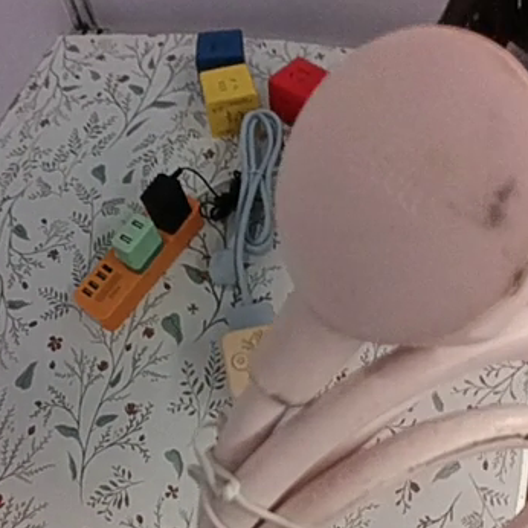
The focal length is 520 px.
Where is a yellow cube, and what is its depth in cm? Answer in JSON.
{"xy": [229, 90], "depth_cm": 56.5}
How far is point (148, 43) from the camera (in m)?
0.718
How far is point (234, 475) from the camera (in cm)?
7.2
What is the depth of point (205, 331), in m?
0.501
